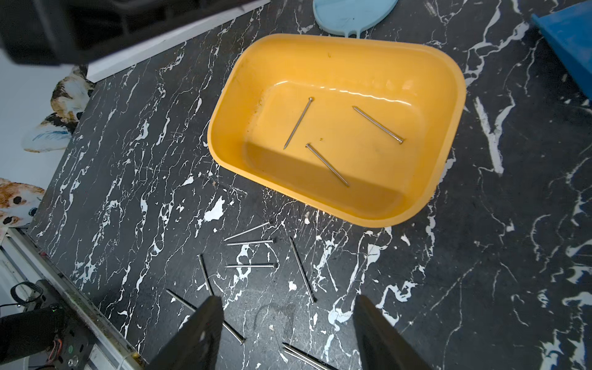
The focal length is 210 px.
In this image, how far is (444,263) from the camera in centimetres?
20.6

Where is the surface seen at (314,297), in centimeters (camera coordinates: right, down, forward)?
(3.1, 11.8, 24.0)

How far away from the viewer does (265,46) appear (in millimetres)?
259

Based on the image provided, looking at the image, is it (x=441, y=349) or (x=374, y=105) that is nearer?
(x=441, y=349)

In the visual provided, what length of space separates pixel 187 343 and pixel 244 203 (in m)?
0.23

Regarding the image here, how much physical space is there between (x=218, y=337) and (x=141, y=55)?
558 millimetres

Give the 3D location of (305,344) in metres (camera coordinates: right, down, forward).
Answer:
(0.021, 0.164, 0.232)

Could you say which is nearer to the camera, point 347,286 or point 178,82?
point 347,286

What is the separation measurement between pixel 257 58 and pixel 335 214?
8.50 inches

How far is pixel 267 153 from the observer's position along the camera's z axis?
0.29 m

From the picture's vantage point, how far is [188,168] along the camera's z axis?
1.137ft

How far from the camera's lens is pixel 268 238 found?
0.27 meters

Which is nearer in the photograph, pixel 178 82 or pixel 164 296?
pixel 164 296

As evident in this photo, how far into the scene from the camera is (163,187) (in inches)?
14.03

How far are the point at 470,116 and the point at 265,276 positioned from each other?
0.29 meters

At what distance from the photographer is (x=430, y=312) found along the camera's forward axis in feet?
0.66

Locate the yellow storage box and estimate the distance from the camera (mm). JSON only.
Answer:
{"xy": [339, 40], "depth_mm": 220}

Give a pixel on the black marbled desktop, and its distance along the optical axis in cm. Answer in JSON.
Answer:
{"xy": [128, 161], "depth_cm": 40.3}

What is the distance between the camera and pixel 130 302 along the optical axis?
0.33 metres
